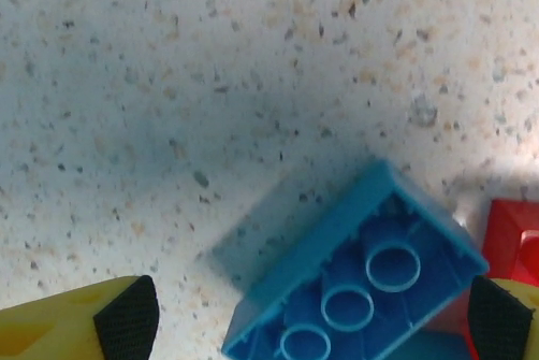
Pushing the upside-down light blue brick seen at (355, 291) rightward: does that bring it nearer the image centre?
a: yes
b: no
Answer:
b
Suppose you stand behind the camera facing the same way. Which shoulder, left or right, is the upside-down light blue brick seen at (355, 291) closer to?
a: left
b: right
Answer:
b
